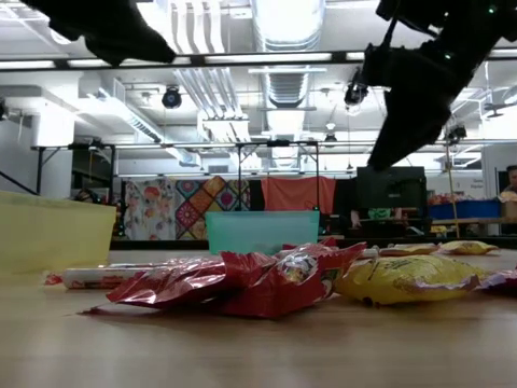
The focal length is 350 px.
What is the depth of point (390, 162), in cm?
41.8
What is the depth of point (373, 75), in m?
0.420
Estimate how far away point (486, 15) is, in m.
0.358
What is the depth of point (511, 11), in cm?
36.0
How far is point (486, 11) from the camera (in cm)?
35.9
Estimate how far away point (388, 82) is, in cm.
42.5
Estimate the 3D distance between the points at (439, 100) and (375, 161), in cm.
9.0
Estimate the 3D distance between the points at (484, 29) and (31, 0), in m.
0.415
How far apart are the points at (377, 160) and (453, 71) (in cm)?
11.8
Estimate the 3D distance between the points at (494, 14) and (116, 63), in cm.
39.5
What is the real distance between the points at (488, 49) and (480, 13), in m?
0.037
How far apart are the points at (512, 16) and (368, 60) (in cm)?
14.6
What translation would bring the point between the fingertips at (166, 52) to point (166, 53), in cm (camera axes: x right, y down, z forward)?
-0.2, -0.2, 0.8
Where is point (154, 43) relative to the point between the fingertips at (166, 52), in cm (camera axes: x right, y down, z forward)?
-0.6, -0.2, -1.4
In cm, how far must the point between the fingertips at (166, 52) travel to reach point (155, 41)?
1.5
